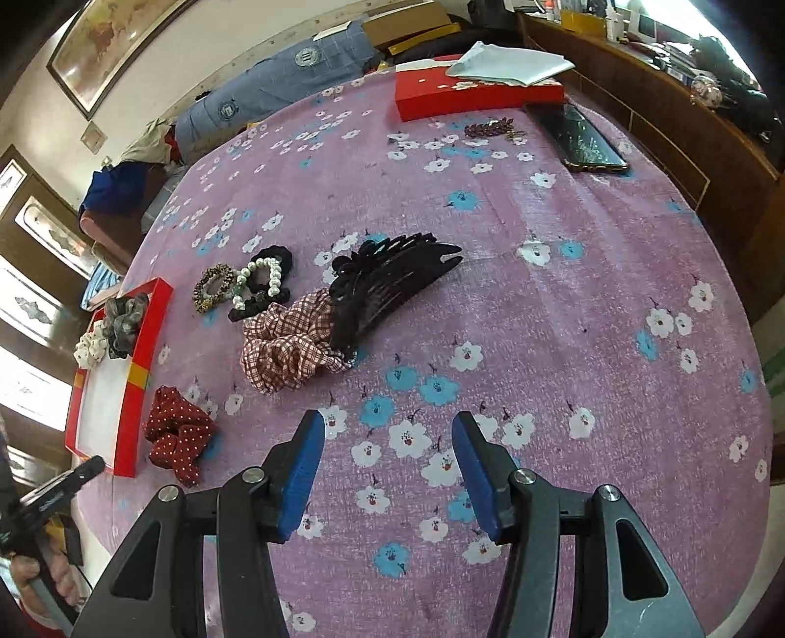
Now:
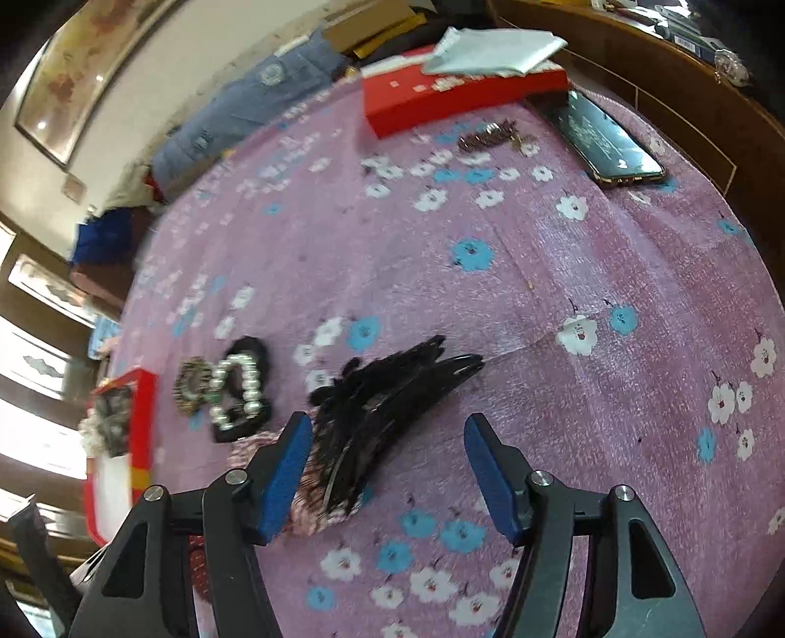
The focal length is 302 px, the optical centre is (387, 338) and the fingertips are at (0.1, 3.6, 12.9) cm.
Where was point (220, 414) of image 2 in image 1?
[238, 302]
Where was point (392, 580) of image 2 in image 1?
[373, 435]
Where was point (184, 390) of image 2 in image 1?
[204, 292]
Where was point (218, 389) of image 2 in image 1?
[240, 283]
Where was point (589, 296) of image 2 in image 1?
[546, 232]
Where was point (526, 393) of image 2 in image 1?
[492, 286]
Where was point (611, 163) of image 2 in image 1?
[581, 155]
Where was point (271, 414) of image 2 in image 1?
[289, 298]
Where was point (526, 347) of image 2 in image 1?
[494, 257]
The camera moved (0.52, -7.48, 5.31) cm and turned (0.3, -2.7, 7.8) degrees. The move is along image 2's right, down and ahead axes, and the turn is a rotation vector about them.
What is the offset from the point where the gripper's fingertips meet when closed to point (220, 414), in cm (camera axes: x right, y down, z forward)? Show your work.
Same point in image 1: (238, 302)
Lens distortion: too large to triangulate
Depth by eye ≈ 21.0 cm
Right of the camera ≈ -13.5 cm
Down from the camera ≈ 6.1 cm
Offset = (right, down, depth) - fingertips = (-13.5, 6.1, 21.0) - (0.1, 3.6, 12.9) = (-13.6, 2.5, 8.1) cm
Would the fingertips close on that exact spot? no
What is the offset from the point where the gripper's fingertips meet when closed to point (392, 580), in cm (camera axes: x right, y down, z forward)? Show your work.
Same point in image 1: (373, 435)
Lens distortion: too large to triangulate
Depth by eye ≈ 13.0 cm
Right of the camera ≈ 0.3 cm
Down from the camera ≈ 13.7 cm
Offset = (right, down, depth) - fingertips = (0.3, 13.7, 13.0) - (0.1, 3.6, 12.9) = (0.2, 10.1, 0.1) cm
Would the fingertips close on that exact spot? no
